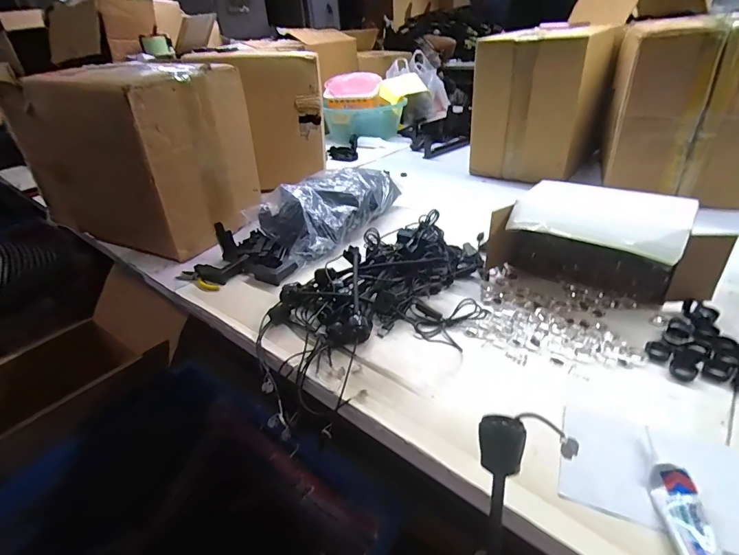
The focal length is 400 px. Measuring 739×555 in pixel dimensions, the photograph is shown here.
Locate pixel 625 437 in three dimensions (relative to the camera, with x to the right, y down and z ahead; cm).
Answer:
(26.9, 16.8, 42.3)

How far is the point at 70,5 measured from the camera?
1.535 metres

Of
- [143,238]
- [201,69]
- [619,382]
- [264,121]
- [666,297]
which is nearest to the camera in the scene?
[619,382]

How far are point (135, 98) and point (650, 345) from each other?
86.9cm

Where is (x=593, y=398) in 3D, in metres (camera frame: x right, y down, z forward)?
(0.263, 0.142, 0.473)

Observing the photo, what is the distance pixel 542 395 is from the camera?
19.14 inches

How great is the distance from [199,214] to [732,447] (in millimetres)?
922

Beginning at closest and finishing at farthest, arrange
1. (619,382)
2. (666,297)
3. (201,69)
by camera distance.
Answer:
(619,382) → (666,297) → (201,69)

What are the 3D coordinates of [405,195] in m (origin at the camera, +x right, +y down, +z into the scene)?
(0.099, -0.225, 1.101)

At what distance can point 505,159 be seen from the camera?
3.583ft

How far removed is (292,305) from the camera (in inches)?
25.61

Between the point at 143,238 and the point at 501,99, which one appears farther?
the point at 143,238

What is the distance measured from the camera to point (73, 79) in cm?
81.3

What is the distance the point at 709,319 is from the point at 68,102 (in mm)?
1180

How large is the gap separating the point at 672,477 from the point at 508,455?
0.791ft

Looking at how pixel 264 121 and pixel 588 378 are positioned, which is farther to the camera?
pixel 264 121

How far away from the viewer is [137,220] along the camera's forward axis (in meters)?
1.311

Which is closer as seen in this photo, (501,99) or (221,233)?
(221,233)

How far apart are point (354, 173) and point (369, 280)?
0.399m

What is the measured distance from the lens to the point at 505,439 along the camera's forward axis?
0.832 ft

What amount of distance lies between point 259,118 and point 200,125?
22.6 cm

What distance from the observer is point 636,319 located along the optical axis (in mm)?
581

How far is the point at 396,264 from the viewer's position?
67.7 centimetres
